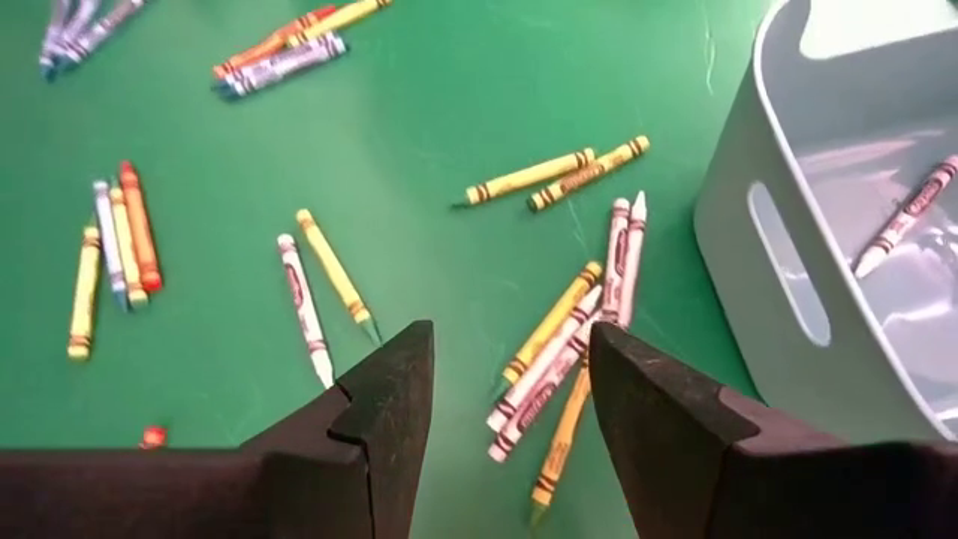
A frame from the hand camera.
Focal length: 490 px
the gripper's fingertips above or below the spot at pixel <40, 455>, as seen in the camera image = Above.
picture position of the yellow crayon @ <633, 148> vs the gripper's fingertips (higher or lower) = Higher.
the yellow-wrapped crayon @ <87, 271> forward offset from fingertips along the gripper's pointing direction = 0.166 m.
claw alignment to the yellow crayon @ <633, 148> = Right: 0.080 m / up: 0.020 m.
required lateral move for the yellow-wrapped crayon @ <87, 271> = Left.
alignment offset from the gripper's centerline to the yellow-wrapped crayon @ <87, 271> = Left: 0.238 m / down: 0.046 m.
